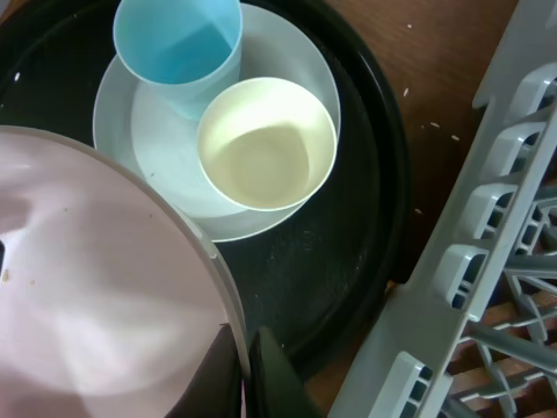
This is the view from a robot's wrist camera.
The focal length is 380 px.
(1) depth check: point [138, 312] beyond point [284, 267]? True or false?
Solution: false
(2) Work out how far point [273, 381] is from the camera's viewpoint. Answer in m. Reply in plain English.
Solution: Point [273, 381] sits about 0.065 meters away.
(3) Determine the distance from point [284, 267] to point [273, 381]. Answer in m. Reply in plain English.
Solution: They're about 0.226 meters apart.
(4) closest to cam between point [0, 109] and point [425, 368]? Reply in plain English.
Solution: I'd say point [425, 368].
(5) How much farther away does point [64, 42] sit than point [183, 101]? Answer in m. Reply in plain English.
Solution: Around 0.060 meters deeper.
